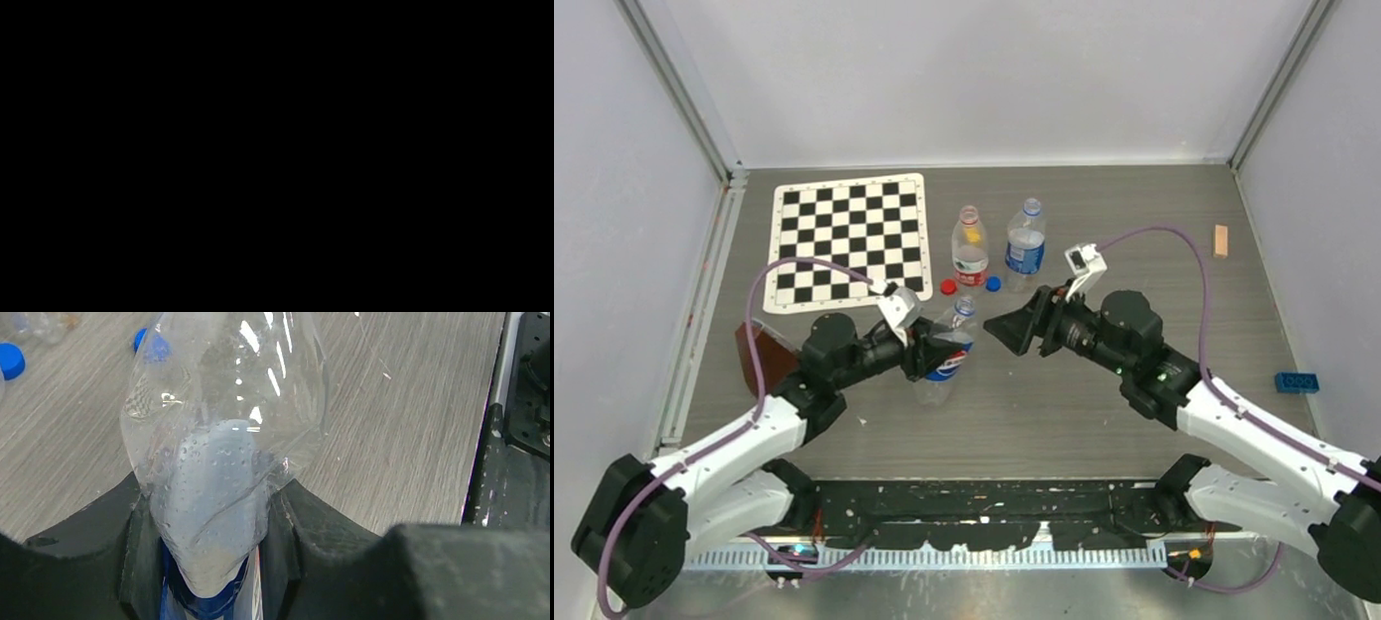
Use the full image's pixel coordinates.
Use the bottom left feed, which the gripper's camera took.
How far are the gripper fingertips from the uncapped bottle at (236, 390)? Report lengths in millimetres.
Something like 64 millimetres.
